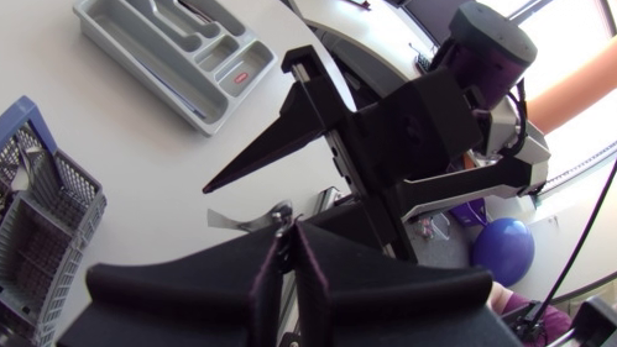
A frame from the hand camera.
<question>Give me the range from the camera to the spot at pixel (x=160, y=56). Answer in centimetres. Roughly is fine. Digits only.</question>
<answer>42</answer>
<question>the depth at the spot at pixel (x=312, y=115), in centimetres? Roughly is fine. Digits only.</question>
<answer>15</answer>
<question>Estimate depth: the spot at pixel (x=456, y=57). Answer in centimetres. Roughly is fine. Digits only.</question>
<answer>14</answer>
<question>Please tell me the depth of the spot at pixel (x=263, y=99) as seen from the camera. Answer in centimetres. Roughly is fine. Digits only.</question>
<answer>55</answer>
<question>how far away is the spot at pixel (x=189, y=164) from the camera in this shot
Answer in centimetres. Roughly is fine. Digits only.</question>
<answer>40</answer>
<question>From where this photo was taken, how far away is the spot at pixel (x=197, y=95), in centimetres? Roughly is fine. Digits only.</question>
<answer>45</answer>
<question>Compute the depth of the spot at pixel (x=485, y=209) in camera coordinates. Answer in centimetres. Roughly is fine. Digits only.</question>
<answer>274</answer>
